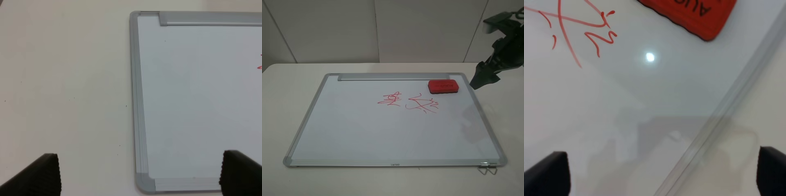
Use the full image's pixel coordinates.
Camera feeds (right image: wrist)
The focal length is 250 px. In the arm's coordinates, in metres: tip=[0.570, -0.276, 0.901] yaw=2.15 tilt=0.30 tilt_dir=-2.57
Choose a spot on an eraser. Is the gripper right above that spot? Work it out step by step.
Eraser: pixel (687, 17)
Going straight down, the gripper lands at: (653, 112)
Error right in the image ≈ 0.035 m
Error up in the image ≈ 0.100 m
Image right, in the arm's axes = (cos(yaw), sin(yaw)) = (cos(2.15), sin(2.15)) = (-0.547, 0.837)
Image up, in the arm's axes = (-sin(yaw), cos(yaw)) = (-0.837, -0.547)
Move = error right × image right + error up × image up = 0.035 × (-0.547, 0.837) + 0.100 × (-0.837, -0.547) = (-0.103, -0.025) m
Goal = tip + move = (0.570, -0.276) + (-0.103, -0.025) = (0.467, -0.301) m
Distance to move = √((-0.103)² + (-0.025)²) = 0.106 m
Lined up (within 0.02 m)? 0.106 ≥ 0.02, so no
